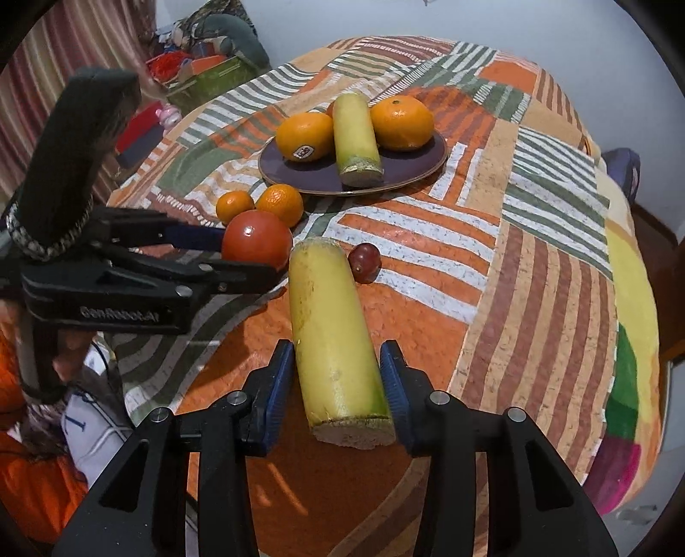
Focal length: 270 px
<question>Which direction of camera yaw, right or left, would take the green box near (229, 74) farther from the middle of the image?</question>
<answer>Right.</answer>
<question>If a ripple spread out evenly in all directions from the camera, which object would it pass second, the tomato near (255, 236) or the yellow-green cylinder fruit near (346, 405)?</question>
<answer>The tomato.</answer>
